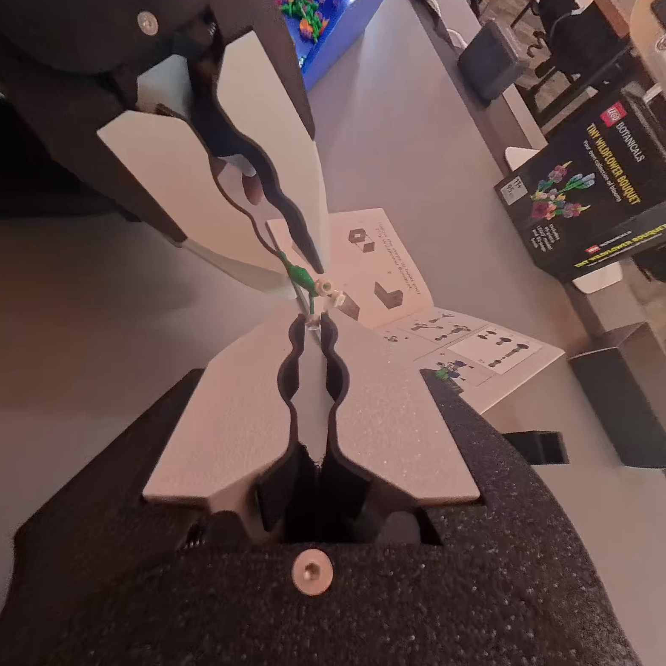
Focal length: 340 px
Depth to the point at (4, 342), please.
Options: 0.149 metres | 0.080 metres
0.149 metres
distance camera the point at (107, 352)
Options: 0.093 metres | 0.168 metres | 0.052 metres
0.168 metres
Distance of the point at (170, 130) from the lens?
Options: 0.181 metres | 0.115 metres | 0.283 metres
0.115 metres
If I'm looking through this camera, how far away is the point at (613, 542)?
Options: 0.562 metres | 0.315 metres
0.315 metres
